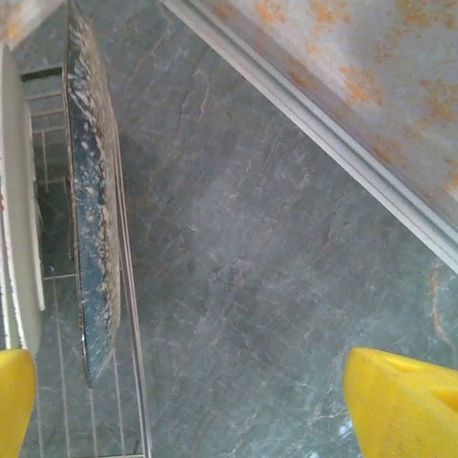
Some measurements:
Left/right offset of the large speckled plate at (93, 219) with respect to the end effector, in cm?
left: 4.3 cm
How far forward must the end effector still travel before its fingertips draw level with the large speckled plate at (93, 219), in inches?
3.4 in
